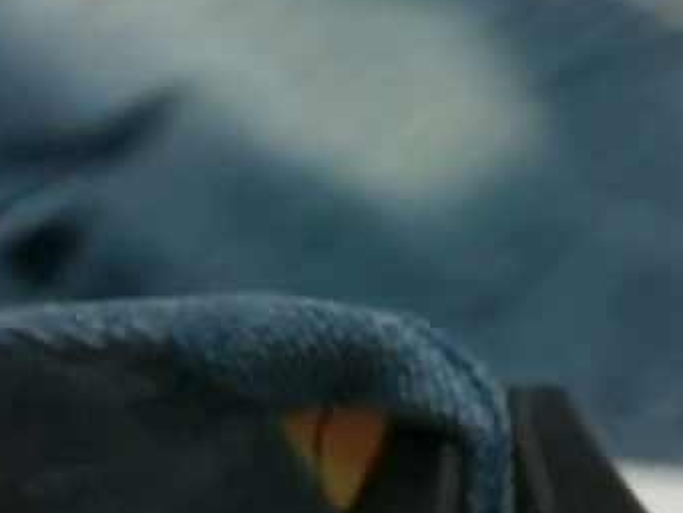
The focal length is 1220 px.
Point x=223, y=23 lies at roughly 13 in from the camera.
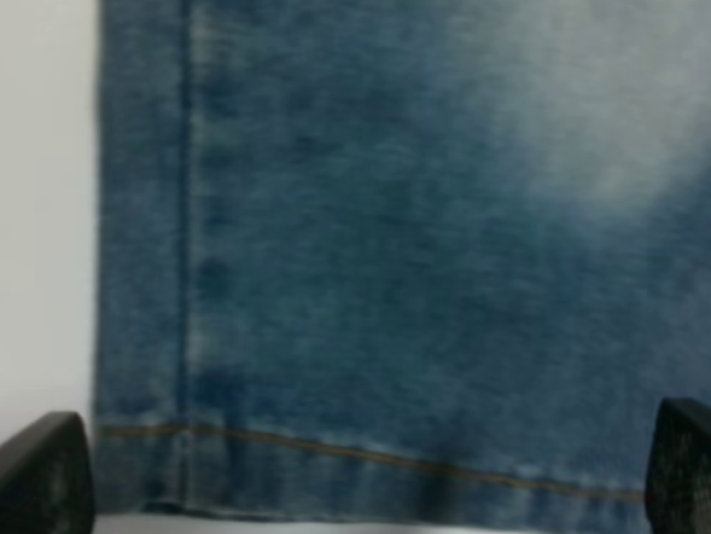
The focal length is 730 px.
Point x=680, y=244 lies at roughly 7 in from the camera.
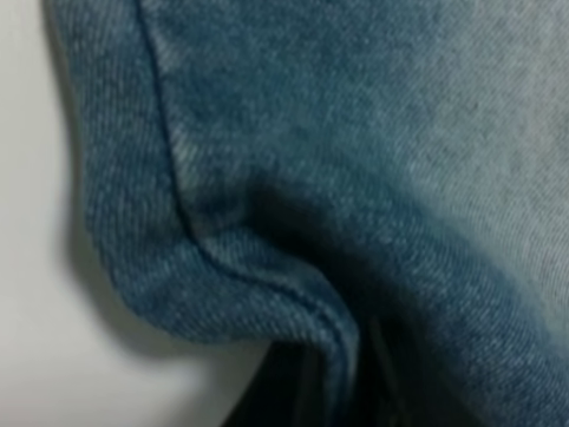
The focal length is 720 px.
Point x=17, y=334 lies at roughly 5 in from the camera.
